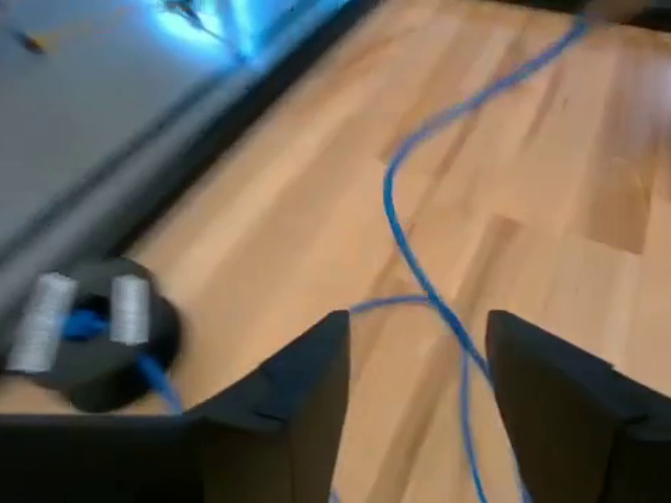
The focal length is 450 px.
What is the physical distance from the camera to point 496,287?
0.794 feet

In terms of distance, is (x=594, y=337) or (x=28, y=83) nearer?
(x=594, y=337)

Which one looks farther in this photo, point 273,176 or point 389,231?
point 273,176

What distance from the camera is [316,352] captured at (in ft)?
0.264

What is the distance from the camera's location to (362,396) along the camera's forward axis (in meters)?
0.213

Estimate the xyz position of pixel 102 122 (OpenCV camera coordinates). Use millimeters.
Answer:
(-888, -495, 1786)

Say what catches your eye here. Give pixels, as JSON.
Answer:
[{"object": "thin cord", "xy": [420, 274]}]

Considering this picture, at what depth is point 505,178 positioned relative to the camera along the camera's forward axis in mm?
291

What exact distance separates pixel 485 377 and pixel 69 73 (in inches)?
91.94

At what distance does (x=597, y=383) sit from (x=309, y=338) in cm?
4.9

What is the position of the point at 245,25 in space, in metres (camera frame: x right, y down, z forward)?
(-0.427, -1.078, 2.191)

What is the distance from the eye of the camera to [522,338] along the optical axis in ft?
0.268

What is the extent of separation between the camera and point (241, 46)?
2.076m

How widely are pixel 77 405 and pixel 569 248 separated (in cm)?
26.9

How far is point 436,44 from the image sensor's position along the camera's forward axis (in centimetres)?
40.0

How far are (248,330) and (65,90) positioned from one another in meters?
2.136

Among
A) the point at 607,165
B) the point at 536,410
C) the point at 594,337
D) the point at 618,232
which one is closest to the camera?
the point at 536,410

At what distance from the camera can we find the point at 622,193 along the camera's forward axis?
10.80 inches
